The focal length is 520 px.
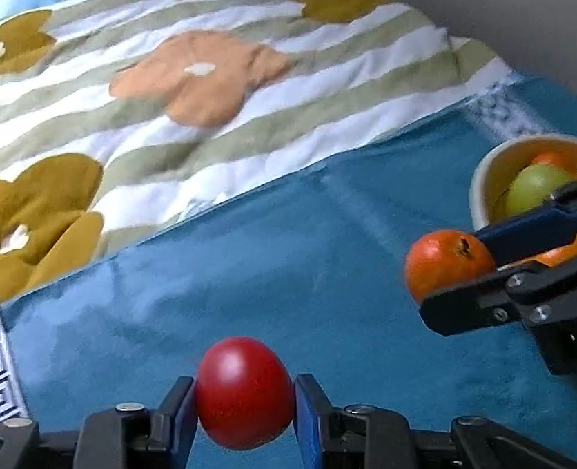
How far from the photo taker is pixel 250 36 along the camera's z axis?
89.8 cm

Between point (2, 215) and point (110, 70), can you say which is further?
point (110, 70)

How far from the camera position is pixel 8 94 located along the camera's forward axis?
788 millimetres

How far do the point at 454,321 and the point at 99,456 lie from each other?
12.6 centimetres

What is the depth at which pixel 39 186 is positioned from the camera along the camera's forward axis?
2.048ft

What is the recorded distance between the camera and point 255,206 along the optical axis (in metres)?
0.345

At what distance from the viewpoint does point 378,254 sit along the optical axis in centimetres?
31.9

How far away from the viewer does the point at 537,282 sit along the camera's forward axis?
0.131 metres

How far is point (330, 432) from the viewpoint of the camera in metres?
0.107

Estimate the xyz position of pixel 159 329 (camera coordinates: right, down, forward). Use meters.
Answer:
(-0.072, 0.053, 0.279)

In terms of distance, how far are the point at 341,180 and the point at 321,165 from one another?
2.1cm

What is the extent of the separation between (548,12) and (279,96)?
23.45 inches

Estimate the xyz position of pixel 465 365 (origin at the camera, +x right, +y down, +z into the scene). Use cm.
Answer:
(9.9, 7.1, 26.6)

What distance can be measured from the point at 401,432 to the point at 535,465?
2.8cm

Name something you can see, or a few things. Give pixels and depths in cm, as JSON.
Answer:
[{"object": "red fruit", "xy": [243, 391], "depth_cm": 13.6}, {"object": "teal cloth", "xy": [290, 249], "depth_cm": 32.0}]

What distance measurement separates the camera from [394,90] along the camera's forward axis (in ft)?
2.564

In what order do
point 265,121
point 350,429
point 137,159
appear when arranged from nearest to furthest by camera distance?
point 350,429 → point 137,159 → point 265,121

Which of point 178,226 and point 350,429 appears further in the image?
point 178,226
